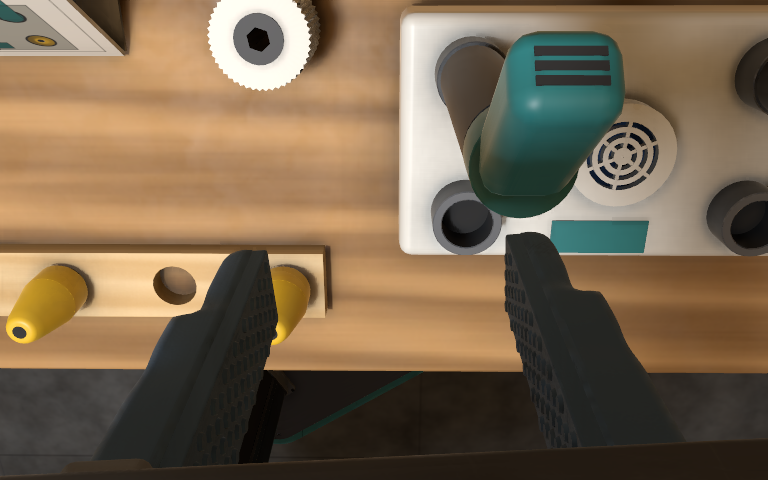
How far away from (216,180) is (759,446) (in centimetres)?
43.2

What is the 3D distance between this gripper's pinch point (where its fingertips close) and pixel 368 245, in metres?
0.325

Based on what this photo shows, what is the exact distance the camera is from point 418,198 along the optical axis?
0.415 metres

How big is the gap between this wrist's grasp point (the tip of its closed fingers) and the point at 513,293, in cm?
3.2

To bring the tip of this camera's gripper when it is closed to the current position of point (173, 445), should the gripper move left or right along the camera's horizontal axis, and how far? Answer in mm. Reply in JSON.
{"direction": "left", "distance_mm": 32}

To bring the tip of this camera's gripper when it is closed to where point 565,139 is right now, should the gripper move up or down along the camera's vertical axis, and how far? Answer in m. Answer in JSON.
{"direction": "up", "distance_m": 0.035}

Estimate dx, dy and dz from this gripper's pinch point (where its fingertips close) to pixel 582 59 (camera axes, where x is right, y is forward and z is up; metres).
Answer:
(0.048, 0.001, 0.053)

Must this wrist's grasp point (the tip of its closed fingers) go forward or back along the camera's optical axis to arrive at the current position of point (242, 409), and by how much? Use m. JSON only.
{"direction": "back", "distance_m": 0.036}

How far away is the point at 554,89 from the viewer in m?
0.164

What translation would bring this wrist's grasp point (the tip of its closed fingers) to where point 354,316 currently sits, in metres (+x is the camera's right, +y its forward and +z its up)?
(-0.024, 0.349, -0.049)

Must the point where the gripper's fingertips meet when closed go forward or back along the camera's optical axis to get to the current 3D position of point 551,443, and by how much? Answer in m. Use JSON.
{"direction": "back", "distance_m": 0.051}

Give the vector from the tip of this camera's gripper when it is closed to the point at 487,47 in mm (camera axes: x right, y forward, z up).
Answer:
(53, 191, 111)

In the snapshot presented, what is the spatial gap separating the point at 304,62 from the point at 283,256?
0.489 ft

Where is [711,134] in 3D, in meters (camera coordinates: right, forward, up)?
(0.193, 0.396, 0.062)

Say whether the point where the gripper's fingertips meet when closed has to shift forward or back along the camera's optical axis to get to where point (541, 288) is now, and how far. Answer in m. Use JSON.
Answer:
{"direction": "back", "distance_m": 0.030}

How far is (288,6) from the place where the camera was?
0.368 m

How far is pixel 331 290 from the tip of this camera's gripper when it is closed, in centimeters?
34.3

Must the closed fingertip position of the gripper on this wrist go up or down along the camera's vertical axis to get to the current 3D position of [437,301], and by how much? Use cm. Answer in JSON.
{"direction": "down", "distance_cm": 3.7}

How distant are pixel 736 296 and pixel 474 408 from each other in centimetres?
108.1

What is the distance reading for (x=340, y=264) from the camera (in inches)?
19.48
